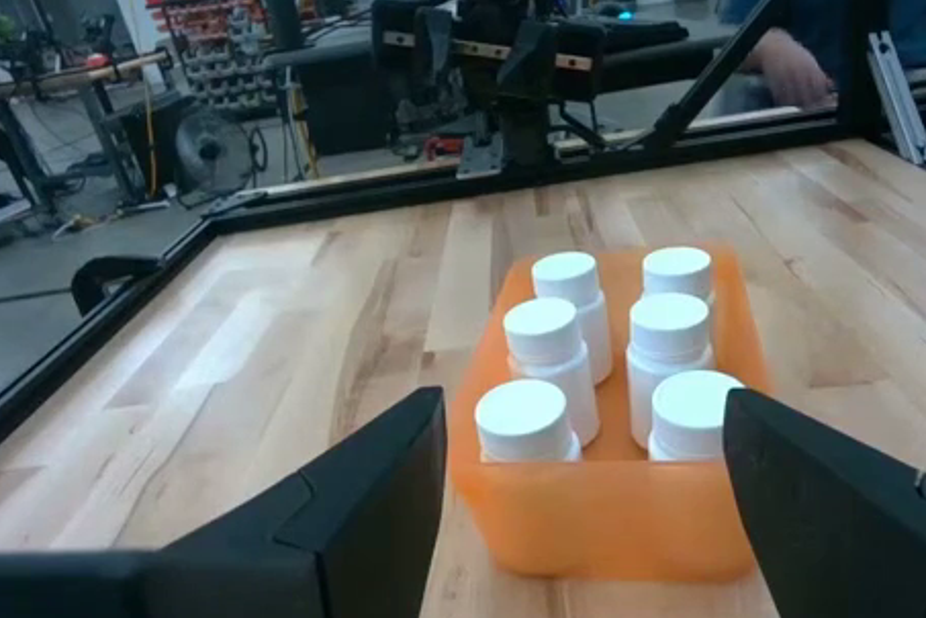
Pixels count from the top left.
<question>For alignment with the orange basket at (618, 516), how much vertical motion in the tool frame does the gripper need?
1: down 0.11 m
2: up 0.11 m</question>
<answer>1</answer>
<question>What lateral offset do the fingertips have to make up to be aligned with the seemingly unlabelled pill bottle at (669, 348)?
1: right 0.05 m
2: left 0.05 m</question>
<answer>1</answer>
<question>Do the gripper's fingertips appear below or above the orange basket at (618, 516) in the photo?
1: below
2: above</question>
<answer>2</answer>
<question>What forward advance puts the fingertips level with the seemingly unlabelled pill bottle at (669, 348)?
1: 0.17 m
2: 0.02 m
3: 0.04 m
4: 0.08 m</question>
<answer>1</answer>
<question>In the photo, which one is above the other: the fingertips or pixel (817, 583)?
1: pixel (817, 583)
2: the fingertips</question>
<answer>2</answer>
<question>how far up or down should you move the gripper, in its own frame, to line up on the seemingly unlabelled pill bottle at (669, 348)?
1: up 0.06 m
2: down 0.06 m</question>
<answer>2</answer>
